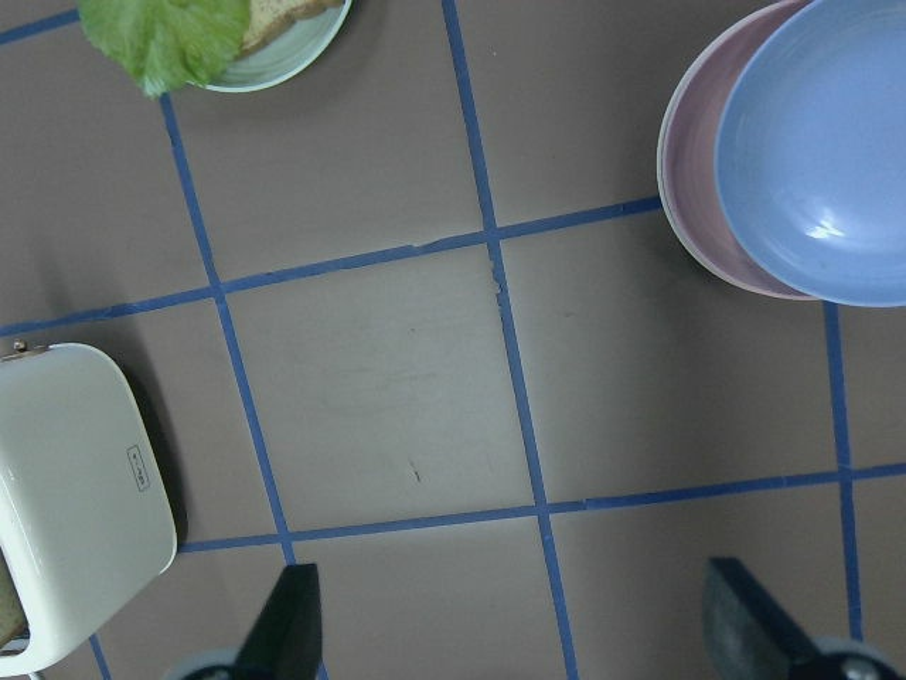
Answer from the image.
- Along the line the hand is pointing, how far ahead of the fingertips does the pink plate @ (687,184) lie?
- I'd say 33.1 centimetres.
- you're the gripper. is the blue plate @ (810,149) less than 70 centimetres from your fingertips?
- Yes.
- sideways + vertical offset from gripper axis to the pink plate @ (687,184)
- Translate 15.1 centimetres to the right and 13.5 centimetres up.
